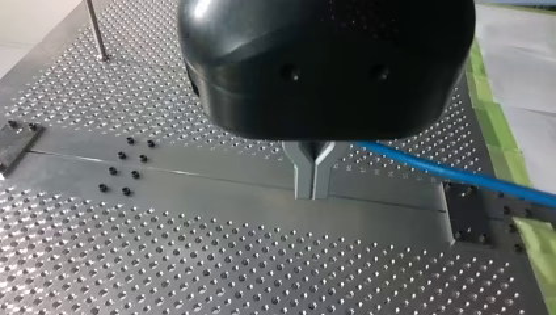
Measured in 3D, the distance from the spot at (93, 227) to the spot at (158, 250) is 0.083 metres.
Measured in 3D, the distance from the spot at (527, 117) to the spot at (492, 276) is 0.349 metres.
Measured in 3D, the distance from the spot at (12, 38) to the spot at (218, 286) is 1.974 metres.
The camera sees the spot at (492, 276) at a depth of 0.469 metres.
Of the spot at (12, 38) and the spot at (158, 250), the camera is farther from the spot at (12, 38).
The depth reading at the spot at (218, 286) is 0.435 metres.
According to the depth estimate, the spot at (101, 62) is 0.700 metres from the camera.
